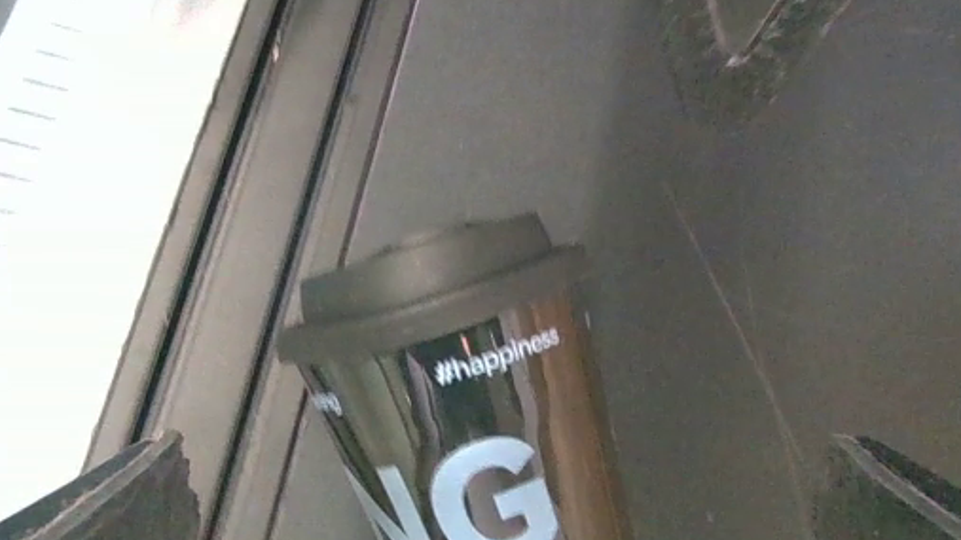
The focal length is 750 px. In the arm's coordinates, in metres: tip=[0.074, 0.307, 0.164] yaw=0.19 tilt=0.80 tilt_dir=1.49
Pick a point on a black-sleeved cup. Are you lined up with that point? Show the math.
Black-sleeved cup: at (444, 357)
Where the gripper would land if lowered vertically: (409, 467)
Gap right in the picture ≈ 0.005 m
Gap up in the picture ≈ 0.024 m
Picture right, in the arm's axes = (cos(yaw), sin(yaw)) = (cos(0.19), sin(0.19)) = (0.982, 0.189)
Picture up, in the arm's axes = (-sin(yaw), cos(yaw)) = (-0.189, 0.982)
Move = gap right * picture right + gap up * picture up = 0.005 * (0.982, 0.189) + 0.024 * (-0.189, 0.982) = (0.000, 0.025) m
Goal = tip + move = (0.074, 0.307) + (0.000, 0.025) = (0.074, 0.332) m
Distance to move = sqrt(0.000^2 + 0.025^2) = 0.025 m
Lined up (within 0.02 m)? 0.025 >= 0.02, so no
